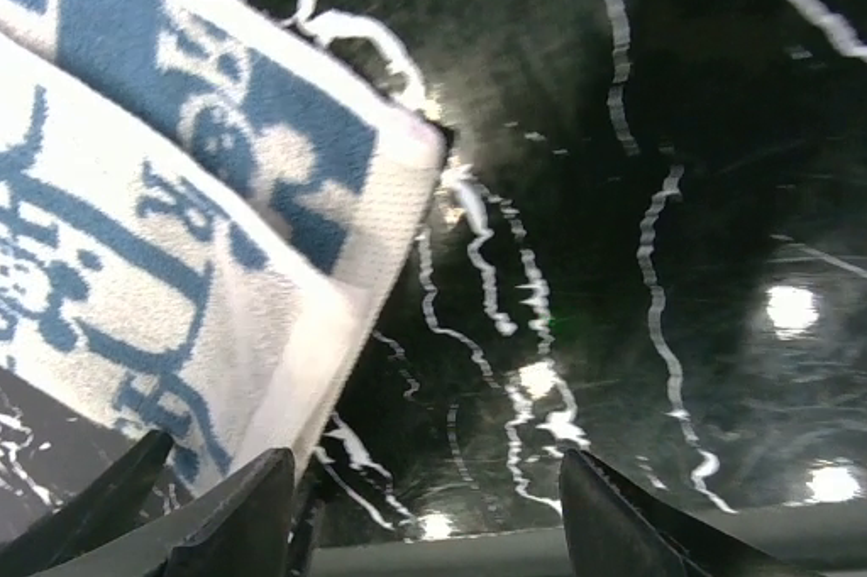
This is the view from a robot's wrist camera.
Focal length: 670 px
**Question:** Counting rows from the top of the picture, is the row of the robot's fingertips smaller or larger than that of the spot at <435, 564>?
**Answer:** smaller

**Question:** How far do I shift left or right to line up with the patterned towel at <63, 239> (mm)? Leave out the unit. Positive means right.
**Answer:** -102

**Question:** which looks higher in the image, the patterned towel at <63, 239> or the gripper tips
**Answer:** the patterned towel at <63, 239>

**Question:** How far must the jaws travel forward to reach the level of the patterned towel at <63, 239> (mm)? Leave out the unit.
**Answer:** 68

